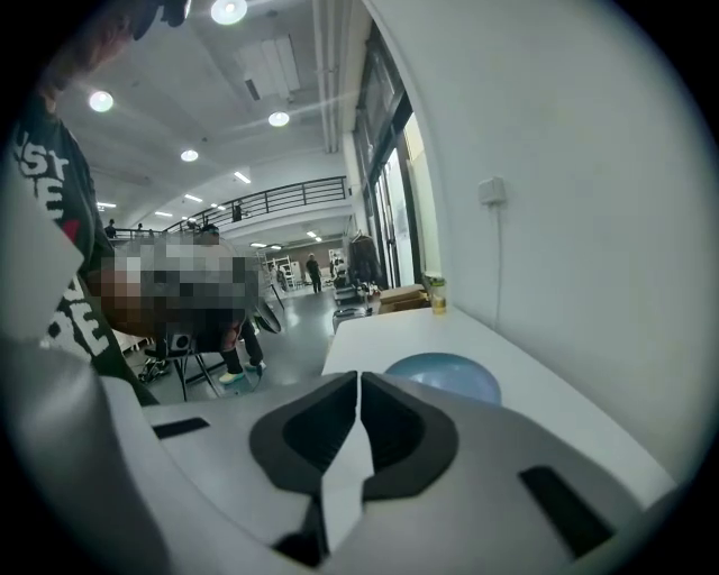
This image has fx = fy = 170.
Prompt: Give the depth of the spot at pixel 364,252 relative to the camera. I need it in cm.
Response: I'd estimate 327.2 cm.

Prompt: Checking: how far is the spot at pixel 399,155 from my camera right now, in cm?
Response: I'd say 161.8 cm.

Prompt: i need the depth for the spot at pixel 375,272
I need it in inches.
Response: That's 129.0 in.

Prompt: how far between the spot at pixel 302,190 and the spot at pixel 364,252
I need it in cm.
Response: Just about 274.7 cm.

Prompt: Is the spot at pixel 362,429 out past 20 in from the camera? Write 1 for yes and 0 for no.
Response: 0

